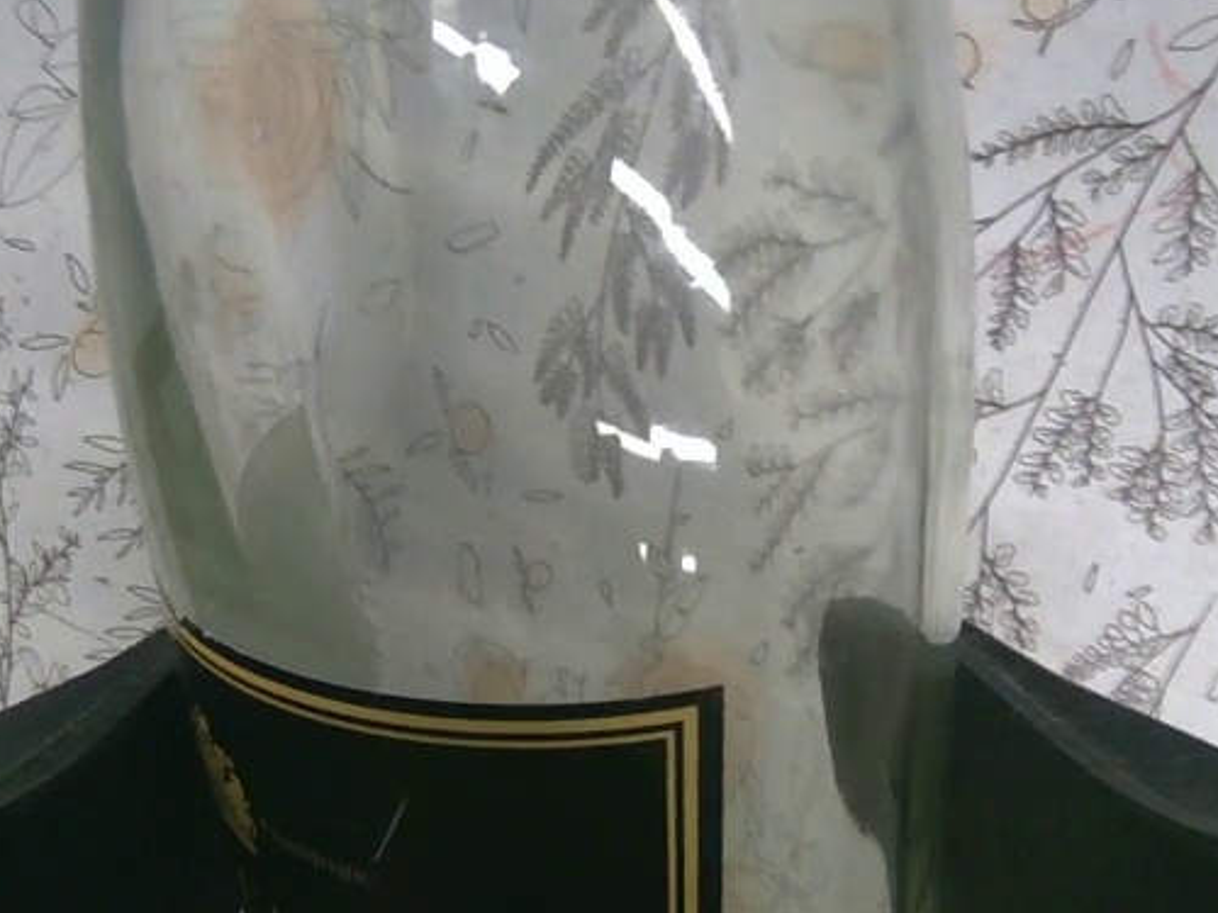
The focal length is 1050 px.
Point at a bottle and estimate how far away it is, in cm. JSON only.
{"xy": [500, 42], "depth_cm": 18.1}
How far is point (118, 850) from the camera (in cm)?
9.2
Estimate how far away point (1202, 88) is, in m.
0.169
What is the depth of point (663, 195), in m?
0.179
